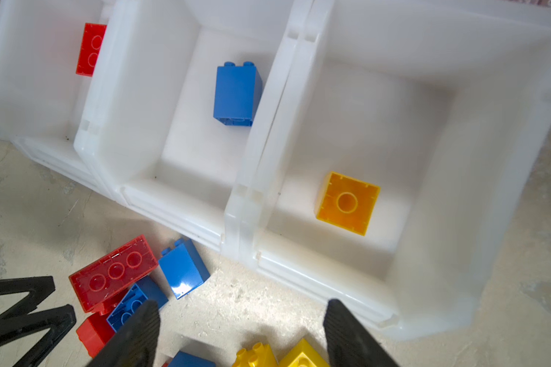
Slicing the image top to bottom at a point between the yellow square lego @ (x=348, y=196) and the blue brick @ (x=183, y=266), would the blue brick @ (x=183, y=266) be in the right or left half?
Left.
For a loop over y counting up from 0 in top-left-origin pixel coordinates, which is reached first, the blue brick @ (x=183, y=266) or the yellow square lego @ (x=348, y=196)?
The yellow square lego.
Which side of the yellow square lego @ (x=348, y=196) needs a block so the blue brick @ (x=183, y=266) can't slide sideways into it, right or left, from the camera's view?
Left.
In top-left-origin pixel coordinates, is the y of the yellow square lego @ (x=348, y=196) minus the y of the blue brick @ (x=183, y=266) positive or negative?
Negative.
